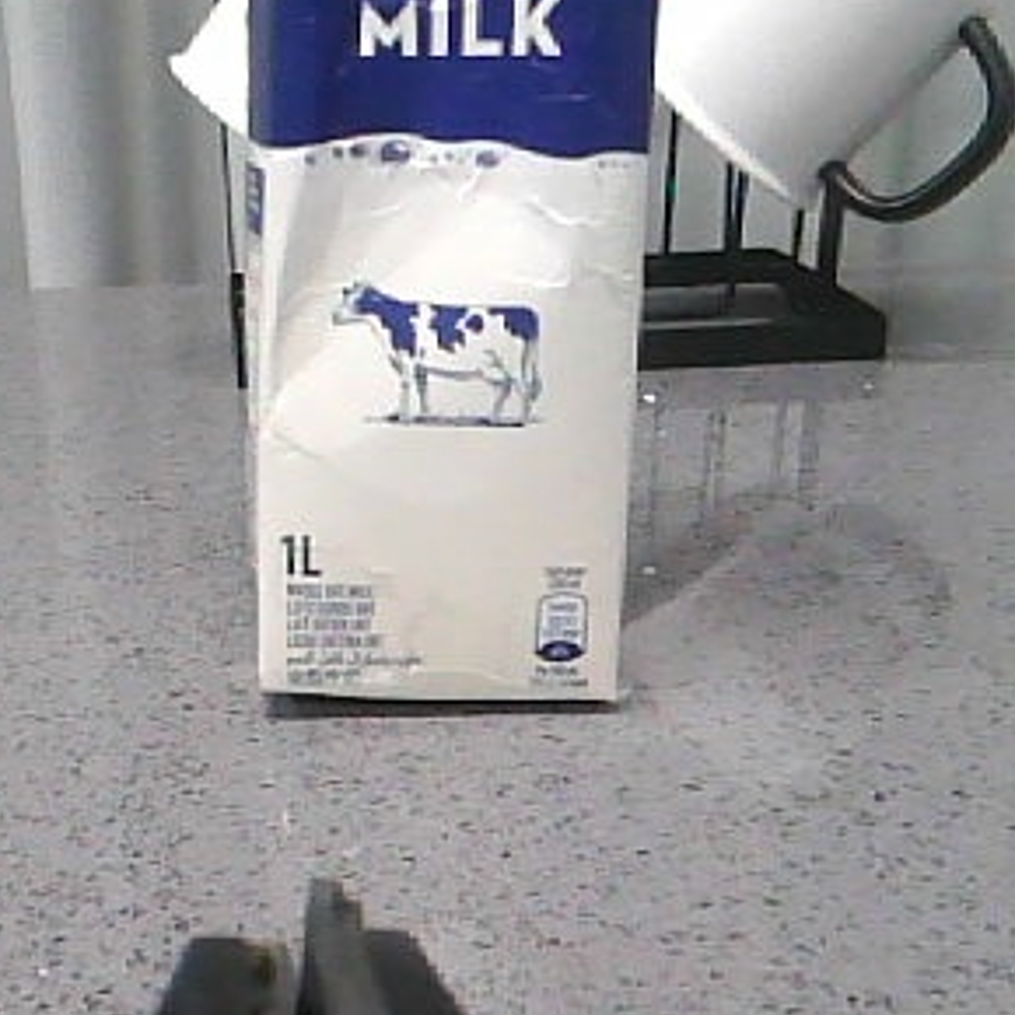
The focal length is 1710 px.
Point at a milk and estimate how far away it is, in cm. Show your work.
Location: (453, 43)
Edge pixels: (248, 292), (640, 299)
Size in the image = sqrt((640 - 248)^2 + (299 - 292)^2) = 392 px
Actual size: about 7.3 cm
Depth = focal length * actual size / size in the image = 1710 * 7.3 / 392 = 31.8 cm
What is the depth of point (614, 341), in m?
0.32
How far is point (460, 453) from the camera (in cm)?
33.2
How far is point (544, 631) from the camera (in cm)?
34.9
